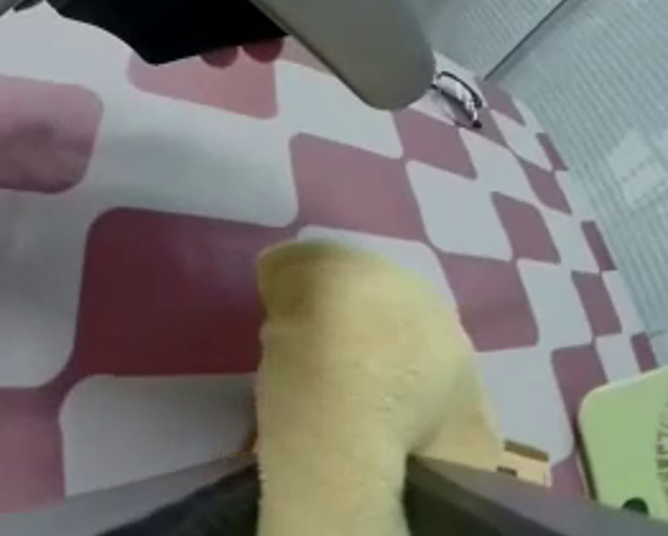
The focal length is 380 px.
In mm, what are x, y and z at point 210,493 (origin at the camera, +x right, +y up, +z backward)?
(-29, -53, -81)

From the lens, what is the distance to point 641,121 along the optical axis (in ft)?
2.175

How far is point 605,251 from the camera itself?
385mm

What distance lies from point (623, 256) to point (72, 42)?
2.968 ft

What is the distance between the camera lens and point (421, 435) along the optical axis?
103 millimetres

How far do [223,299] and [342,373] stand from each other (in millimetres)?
62

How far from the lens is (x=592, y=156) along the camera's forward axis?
2.498 ft

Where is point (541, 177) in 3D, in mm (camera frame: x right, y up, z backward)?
(224, 98, -379)

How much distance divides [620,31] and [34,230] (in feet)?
3.663

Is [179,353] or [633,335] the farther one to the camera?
[633,335]

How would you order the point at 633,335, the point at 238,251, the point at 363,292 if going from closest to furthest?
the point at 363,292 → the point at 238,251 → the point at 633,335

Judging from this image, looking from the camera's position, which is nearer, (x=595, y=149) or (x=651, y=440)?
(x=651, y=440)

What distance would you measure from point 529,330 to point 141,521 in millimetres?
238

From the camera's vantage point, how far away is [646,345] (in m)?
0.333

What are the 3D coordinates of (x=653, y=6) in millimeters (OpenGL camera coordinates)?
(728, 598, -617)

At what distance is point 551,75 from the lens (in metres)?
0.865

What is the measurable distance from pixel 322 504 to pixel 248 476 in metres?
0.022

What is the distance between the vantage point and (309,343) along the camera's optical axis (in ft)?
0.338

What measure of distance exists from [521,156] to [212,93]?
0.322m

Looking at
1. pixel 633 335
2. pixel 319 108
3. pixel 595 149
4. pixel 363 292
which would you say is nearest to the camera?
pixel 363 292

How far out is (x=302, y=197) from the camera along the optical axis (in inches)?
7.24

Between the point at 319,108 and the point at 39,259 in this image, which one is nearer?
the point at 39,259

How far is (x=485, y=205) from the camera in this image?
27.9cm
